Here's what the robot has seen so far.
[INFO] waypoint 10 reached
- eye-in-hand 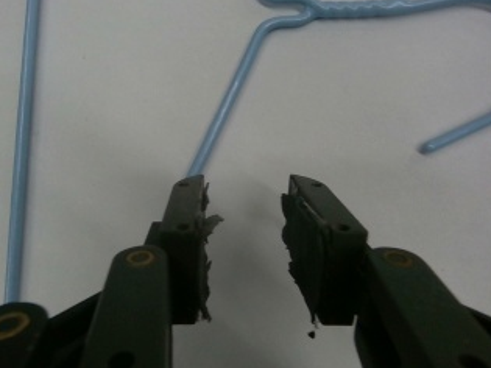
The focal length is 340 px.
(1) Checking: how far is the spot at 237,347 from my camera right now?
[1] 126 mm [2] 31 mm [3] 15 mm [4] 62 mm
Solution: [1] 126 mm
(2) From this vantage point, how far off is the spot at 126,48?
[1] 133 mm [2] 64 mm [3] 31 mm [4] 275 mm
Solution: [1] 133 mm
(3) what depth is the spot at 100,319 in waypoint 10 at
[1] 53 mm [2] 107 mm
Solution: [1] 53 mm
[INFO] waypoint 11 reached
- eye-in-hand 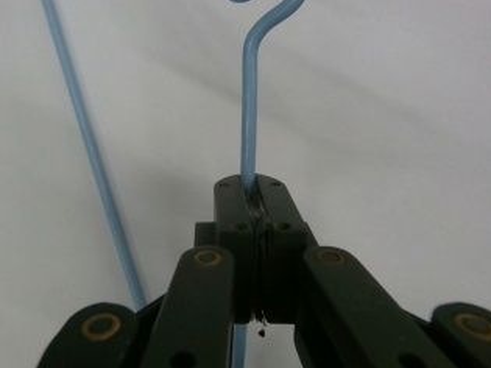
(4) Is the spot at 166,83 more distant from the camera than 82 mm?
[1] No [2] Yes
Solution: [2] Yes
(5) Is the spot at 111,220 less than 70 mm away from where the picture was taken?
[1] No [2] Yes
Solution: [1] No
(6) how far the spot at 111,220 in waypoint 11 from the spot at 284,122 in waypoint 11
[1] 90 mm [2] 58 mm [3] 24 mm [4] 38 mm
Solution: [1] 90 mm
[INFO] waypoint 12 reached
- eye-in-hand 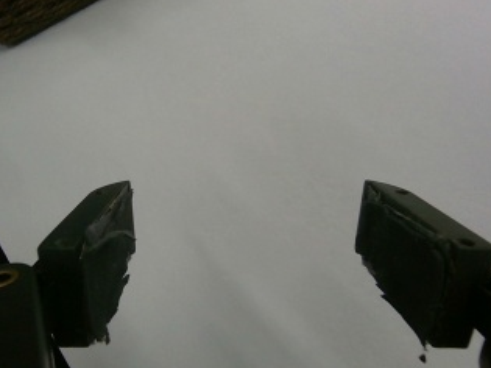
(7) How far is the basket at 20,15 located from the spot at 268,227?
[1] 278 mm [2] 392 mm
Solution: [1] 278 mm
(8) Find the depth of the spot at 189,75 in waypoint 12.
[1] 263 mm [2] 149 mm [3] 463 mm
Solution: [1] 263 mm
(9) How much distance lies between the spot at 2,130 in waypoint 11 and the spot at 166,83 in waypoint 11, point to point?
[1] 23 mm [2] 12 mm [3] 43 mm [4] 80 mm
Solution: [4] 80 mm
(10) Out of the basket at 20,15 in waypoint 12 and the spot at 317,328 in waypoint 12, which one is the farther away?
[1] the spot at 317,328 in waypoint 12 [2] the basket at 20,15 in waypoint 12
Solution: [2] the basket at 20,15 in waypoint 12
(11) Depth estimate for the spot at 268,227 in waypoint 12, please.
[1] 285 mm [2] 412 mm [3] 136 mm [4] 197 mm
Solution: [4] 197 mm
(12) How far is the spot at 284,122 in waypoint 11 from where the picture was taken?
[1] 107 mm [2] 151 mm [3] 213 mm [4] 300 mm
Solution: [2] 151 mm
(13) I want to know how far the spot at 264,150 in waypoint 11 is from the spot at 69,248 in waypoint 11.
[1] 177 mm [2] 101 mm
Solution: [2] 101 mm
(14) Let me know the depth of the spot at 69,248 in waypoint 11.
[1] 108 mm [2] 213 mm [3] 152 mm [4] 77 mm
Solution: [3] 152 mm
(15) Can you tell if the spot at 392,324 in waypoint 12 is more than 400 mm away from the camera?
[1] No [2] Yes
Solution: [1] No
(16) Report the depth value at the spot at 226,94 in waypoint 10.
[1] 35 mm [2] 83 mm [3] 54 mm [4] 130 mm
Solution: [4] 130 mm
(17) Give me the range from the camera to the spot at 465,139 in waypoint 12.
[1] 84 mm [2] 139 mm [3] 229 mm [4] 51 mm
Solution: [3] 229 mm
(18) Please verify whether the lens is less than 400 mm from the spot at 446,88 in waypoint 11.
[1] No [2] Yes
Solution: [2] Yes
